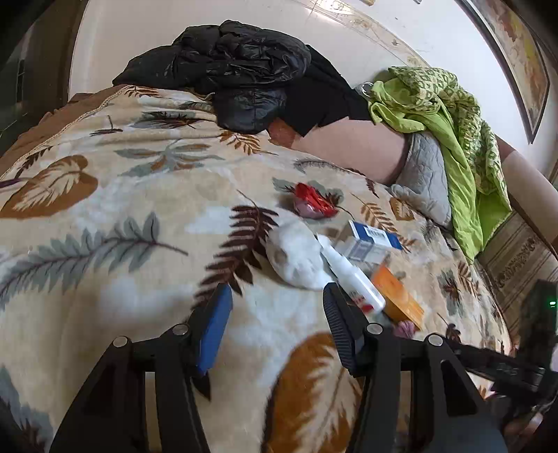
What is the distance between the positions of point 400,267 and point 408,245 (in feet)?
0.343

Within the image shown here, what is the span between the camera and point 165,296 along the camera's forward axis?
153 millimetres

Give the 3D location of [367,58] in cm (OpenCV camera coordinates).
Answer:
(36.5, -71.1, 60.3)

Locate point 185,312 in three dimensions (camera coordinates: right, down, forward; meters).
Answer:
(-0.074, 0.063, 0.152)

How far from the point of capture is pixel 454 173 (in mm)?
549

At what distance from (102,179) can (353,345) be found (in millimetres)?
304

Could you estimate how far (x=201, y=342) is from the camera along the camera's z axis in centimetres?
7.1

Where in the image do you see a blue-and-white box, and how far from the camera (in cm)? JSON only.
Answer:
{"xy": [369, 241], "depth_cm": 27.5}

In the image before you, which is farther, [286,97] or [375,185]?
[375,185]

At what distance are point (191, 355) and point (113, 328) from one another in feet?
0.343

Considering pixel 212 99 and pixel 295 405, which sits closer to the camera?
pixel 295 405

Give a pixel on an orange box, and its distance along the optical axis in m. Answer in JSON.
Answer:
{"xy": [397, 297], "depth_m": 0.235}

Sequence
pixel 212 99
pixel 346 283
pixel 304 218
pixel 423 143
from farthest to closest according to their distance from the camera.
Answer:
pixel 423 143 > pixel 212 99 > pixel 304 218 > pixel 346 283

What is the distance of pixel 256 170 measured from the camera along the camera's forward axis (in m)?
0.356

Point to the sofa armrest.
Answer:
(523,251)

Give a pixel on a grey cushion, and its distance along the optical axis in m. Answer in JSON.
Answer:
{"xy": [422, 178], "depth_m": 0.556}

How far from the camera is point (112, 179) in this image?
0.209 meters

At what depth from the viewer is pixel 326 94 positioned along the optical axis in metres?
0.516

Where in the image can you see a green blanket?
(454,122)

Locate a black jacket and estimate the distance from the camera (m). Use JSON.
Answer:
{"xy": [241, 77], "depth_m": 0.397}

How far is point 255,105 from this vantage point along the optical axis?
43.2 cm

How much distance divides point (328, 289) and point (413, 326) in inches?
7.55

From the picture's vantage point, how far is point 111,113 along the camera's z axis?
291mm
